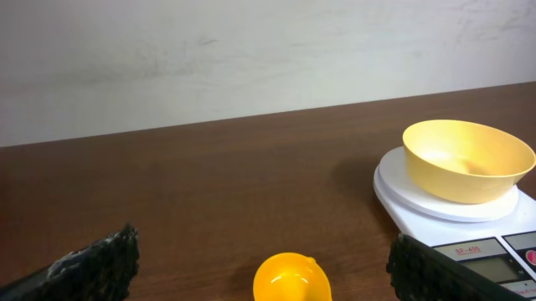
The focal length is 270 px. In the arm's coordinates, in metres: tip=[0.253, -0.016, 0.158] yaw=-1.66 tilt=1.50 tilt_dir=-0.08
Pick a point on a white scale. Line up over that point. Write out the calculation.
White scale: at (482, 233)
Where the gripper would land: below the picture
Offset right in the picture ≈ 0.197 m
Offset up in the picture ≈ 0.122 m
Picture right, in the arm's axes = (cos(yaw), sin(yaw)) = (cos(-1.66), sin(-1.66)) = (-0.089, -0.996)
Picture up, in the arm's axes = (-sin(yaw), cos(yaw)) = (0.996, -0.089)
Move = offset right × picture right + offset up × picture up = 0.197 × (-0.089, -0.996) + 0.122 × (0.996, -0.089) = (0.104, -0.207) m
Goal = tip + move = (0.253, -0.016) + (0.104, -0.207) = (0.357, -0.223) m
Distance to move = √(0.104² + (-0.207)²) = 0.232 m
Lined up to begin with (within 0.02 m)? 0.232 ≥ 0.02, so no
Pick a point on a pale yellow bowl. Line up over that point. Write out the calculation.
Pale yellow bowl: at (467, 160)
Where the gripper would land: below the picture
Offset right in the picture ≈ 0.234 m
Offset up in the picture ≈ 0.216 m
Picture right, in the arm's axes = (cos(yaw), sin(yaw)) = (cos(-1.66), sin(-1.66)) = (-0.089, -0.996)
Picture up, in the arm's axes = (-sin(yaw), cos(yaw)) = (0.996, -0.089)
Move = offset right × picture right + offset up × picture up = 0.234 × (-0.089, -0.996) + 0.216 × (0.996, -0.089) = (0.194, -0.252) m
Goal = tip + move = (0.253, -0.016) + (0.194, -0.252) = (0.447, -0.268) m
Distance to move = √(0.194² + (-0.252)²) = 0.318 m
Lined up to begin with (within 0.02 m)? 0.318 ≥ 0.02, so no
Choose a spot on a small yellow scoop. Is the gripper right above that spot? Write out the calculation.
Small yellow scoop: at (291, 279)
Where the gripper would land: below the picture
Offset right in the picture ≈ 0.006 m
Offset up in the picture ≈ 0.086 m
Picture right, in the arm's axes = (cos(yaw), sin(yaw)) = (cos(-1.66), sin(-1.66)) = (-0.089, -0.996)
Picture up, in the arm's axes = (-sin(yaw), cos(yaw)) = (0.996, -0.089)
Move = offset right × picture right + offset up × picture up = 0.006 × (-0.089, -0.996) + 0.086 × (0.996, -0.089) = (0.085, -0.014) m
Goal = tip + move = (0.253, -0.016) + (0.085, -0.014) = (0.338, -0.030) m
Distance to move = √(0.085² + (-0.014)²) = 0.086 m
Lined up (within 0.02 m)? 0.086 ≥ 0.02, so no
